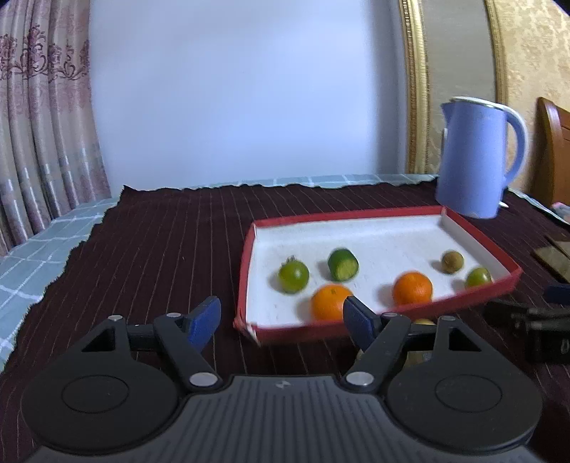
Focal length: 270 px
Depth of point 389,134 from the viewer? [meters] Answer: Roughly 0.833m from the viewpoint.
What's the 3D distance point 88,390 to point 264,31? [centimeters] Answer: Around 98.9cm.
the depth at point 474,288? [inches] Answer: Its depth is about 8.6in.
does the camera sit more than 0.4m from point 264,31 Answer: Yep
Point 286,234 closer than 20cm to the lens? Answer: Nope
